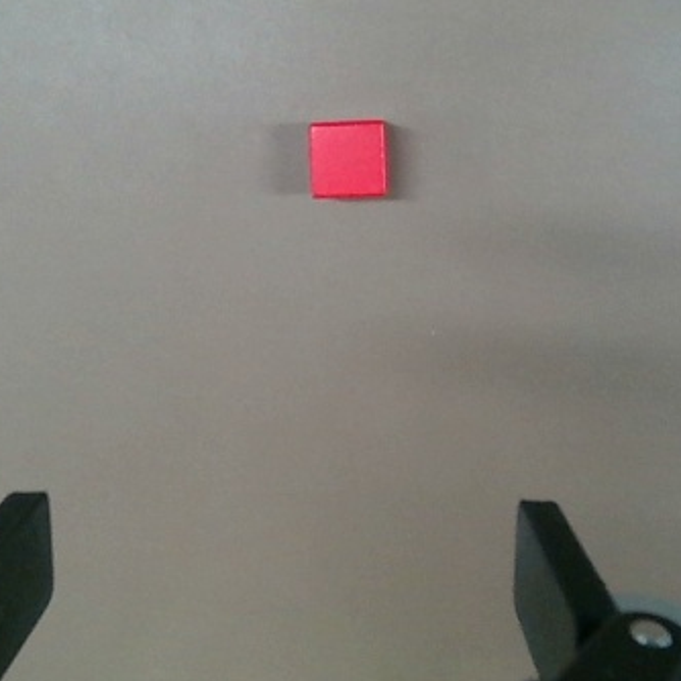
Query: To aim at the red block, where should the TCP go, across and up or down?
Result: Right 2.0 cm, then up 9.6 cm.
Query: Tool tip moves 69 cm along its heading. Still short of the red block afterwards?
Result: No.
